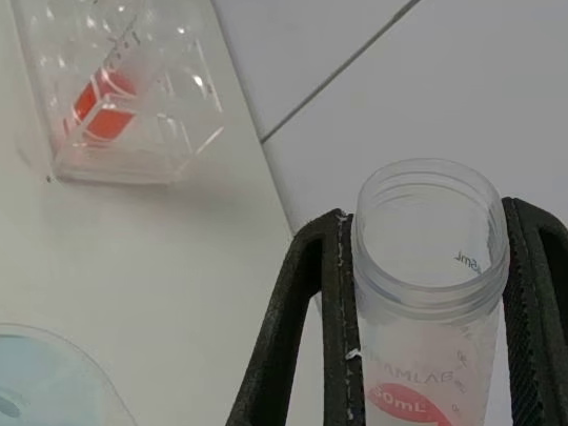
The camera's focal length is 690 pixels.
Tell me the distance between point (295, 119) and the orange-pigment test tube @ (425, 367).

42.9 cm

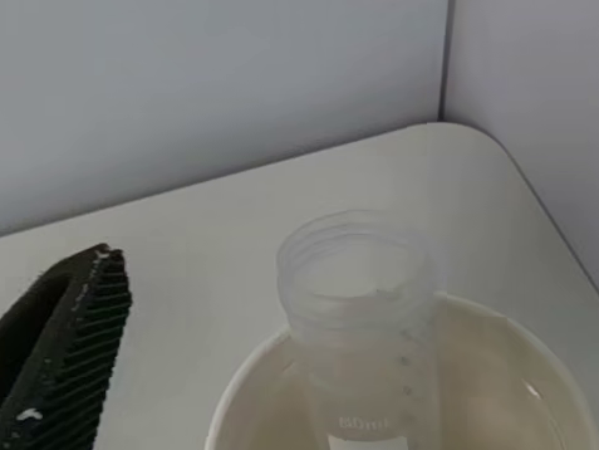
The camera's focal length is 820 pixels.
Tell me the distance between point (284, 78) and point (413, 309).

17.3 cm

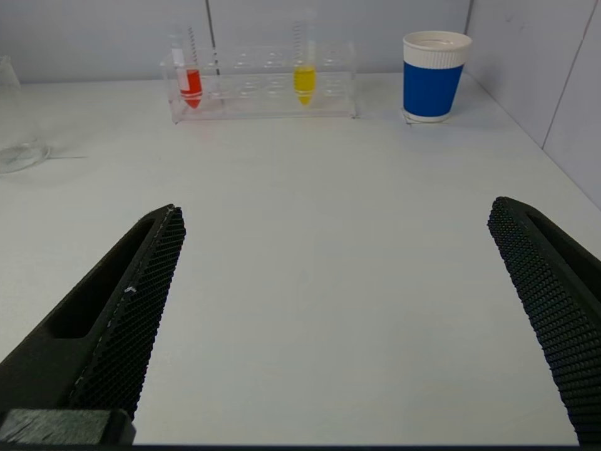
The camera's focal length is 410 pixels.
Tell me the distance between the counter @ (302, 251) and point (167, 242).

21.7 cm

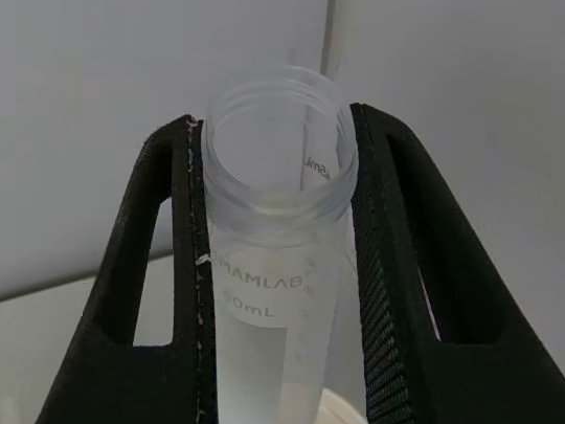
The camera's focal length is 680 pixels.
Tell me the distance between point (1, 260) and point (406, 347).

33.2 cm

